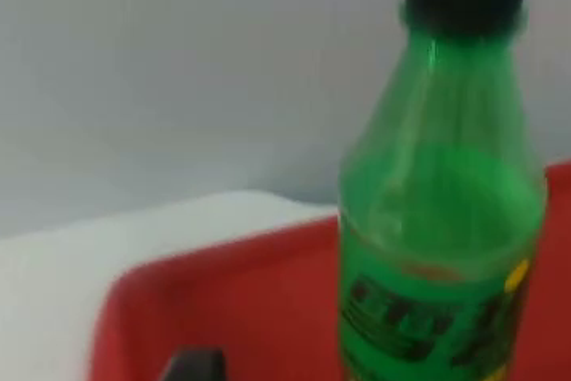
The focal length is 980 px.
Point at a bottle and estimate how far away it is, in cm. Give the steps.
Position in the image: (442, 178)
Edges: (340, 220), (540, 223)
Size in pixels = sqrt((540 - 340)**2 + (223 - 220)**2) = 200 px
Physical size ~ 5.8 cm
Distance from the camera = focal length * physical size / size in pixels = 980 * 5.8 / 200 = 28.4 cm
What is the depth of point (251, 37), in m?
0.480
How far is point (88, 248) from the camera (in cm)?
51.7
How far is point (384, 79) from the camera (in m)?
0.523
